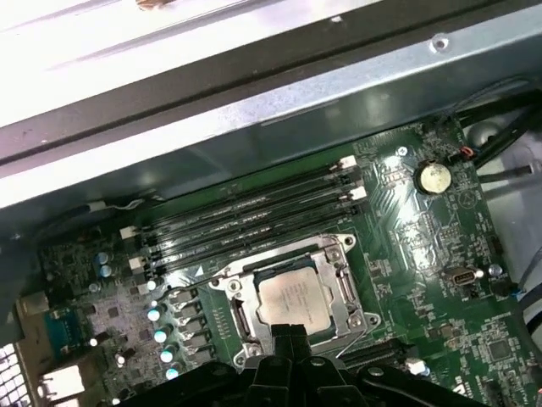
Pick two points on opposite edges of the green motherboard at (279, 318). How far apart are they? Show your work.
Physical size ~ 28.3 cm
Edge pixels: (100, 369), (503, 255)
Apparent size = sqrt((503 - 100)**2 + (369 - 255)**2) = 419 px
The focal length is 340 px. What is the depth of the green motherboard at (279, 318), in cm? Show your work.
Depth = focal length * physical size / apparent size = 340 * 28.3 / 419 = 23.0 cm
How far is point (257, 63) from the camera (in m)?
0.077
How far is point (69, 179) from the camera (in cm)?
8.1
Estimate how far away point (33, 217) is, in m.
0.161
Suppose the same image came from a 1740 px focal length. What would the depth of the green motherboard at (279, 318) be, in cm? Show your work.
Depth = focal length * physical size / apparent size = 1740 * 28.3 / 419 = 117.5 cm
